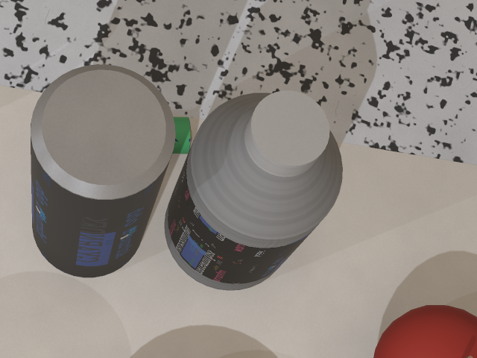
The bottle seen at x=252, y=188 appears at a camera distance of 41 centimetres.
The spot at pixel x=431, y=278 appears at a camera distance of 53 centimetres.
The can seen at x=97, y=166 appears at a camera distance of 38 centimetres.
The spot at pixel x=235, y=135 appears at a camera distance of 41 centimetres.
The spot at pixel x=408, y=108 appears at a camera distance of 56 centimetres.
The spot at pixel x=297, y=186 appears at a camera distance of 41 centimetres.
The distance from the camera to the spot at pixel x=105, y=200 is 38 centimetres.
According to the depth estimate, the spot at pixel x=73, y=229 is 42 centimetres from the camera.
